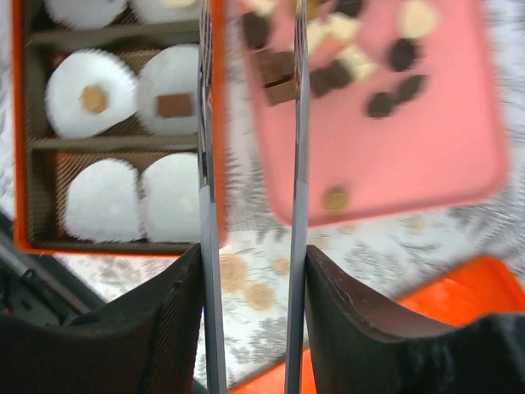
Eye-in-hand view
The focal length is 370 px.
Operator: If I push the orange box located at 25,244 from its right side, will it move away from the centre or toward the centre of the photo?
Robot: away from the centre
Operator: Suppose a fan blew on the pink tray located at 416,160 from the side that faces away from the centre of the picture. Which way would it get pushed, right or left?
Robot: left
